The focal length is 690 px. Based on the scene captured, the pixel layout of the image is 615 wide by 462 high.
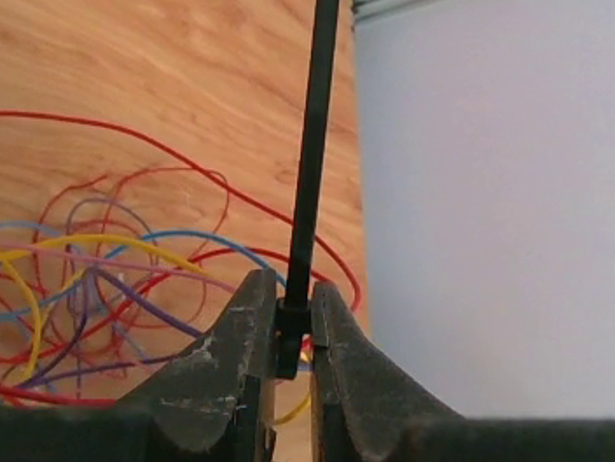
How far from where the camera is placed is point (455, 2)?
866mm

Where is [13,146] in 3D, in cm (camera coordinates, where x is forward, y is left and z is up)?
(40.4, 17.7, 5.1)

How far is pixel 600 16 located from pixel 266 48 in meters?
0.393

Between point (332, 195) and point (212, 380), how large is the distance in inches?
25.92

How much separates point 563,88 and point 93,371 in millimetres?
607

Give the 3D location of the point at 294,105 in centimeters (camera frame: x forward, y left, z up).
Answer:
(70.2, 1.4, 12.9)

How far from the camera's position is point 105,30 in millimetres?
482

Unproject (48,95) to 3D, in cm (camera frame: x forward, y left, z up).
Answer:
(43.1, 16.7, 8.7)

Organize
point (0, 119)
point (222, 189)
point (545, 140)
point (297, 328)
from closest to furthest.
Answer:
point (297, 328)
point (0, 119)
point (222, 189)
point (545, 140)

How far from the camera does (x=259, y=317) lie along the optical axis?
0.389 feet

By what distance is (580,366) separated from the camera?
0.729 meters

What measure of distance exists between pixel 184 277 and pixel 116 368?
96mm

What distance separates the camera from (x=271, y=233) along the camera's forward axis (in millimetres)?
634

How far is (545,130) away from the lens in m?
0.785

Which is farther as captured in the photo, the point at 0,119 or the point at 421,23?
the point at 421,23

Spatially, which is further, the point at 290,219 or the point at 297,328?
the point at 290,219

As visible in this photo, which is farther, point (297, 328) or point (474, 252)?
point (474, 252)

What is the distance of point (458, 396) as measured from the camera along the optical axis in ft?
2.591

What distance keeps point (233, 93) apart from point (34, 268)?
0.880ft

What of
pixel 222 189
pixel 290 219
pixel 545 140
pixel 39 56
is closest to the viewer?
pixel 39 56

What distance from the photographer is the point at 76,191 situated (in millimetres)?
441

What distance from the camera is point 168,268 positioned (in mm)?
502

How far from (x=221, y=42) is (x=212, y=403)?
558mm
